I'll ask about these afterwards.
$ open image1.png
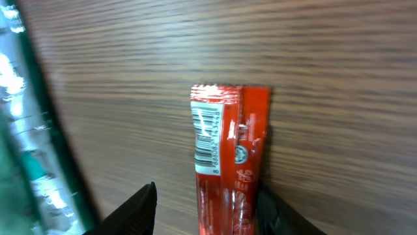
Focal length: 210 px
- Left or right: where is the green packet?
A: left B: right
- A
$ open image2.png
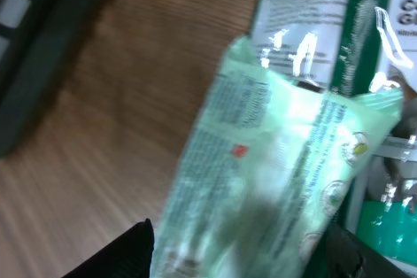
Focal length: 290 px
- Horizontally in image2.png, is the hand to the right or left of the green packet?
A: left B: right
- A
